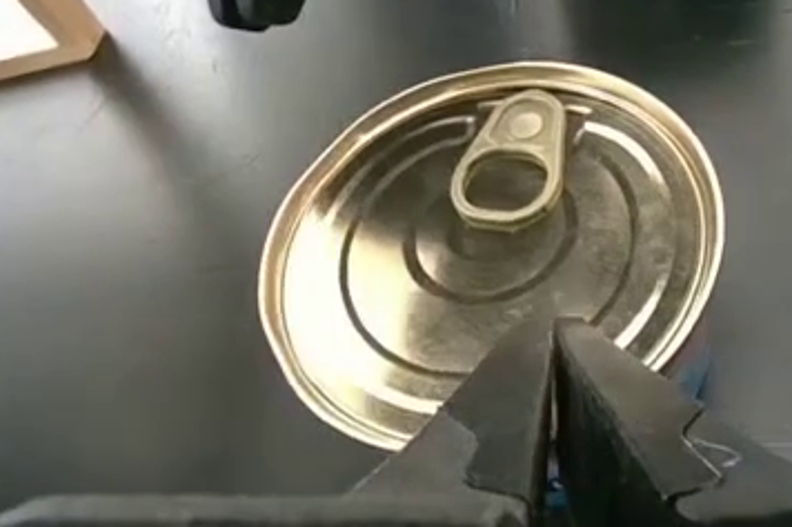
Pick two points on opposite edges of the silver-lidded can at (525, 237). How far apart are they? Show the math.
Real size ≈ 8.3 cm
Edges: (262, 299), (719, 192)
Size in the image = √((719 - 262)² + (299 - 192)²) = 469 px
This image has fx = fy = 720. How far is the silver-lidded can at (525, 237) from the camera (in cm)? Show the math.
Depth = focal length · real size / size in the image = 720 · 8.3 / 469 = 12.7 cm
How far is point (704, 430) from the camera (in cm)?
7.0
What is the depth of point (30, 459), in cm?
17.9
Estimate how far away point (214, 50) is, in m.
0.270
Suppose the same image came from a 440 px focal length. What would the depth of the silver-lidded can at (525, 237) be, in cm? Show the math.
Depth = focal length · real size / size in the image = 440 · 8.3 / 469 = 7.8 cm
